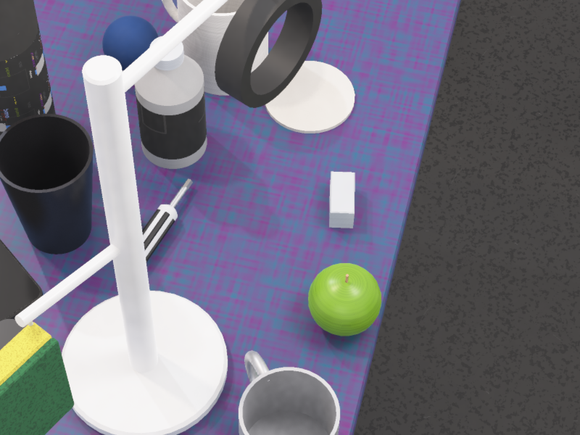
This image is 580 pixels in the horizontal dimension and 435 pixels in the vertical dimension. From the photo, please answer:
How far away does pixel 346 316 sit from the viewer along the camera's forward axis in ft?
3.764

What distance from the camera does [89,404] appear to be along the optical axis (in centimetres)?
113.1

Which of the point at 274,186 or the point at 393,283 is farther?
the point at 393,283

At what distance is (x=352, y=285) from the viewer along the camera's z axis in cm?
115.0

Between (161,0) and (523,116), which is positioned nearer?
(161,0)

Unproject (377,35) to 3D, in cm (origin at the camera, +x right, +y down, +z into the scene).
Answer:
(9.0, -18.8, 139.3)

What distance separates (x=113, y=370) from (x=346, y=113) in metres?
0.360

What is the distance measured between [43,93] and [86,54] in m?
0.147

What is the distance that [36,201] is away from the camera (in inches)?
45.08

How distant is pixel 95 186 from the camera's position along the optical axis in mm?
1276

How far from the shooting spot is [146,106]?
1223 millimetres

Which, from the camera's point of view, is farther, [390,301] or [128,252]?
[390,301]

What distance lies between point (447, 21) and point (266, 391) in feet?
1.629

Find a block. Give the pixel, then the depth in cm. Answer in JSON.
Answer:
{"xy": [341, 200], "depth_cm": 124.1}

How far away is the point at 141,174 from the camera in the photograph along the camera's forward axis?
128.6 cm

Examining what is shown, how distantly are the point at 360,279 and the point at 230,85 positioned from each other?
10.16 inches

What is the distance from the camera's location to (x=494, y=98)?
2.467 m

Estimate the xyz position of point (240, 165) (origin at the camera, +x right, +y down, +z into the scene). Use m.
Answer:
(-0.048, -0.050, 1.294)
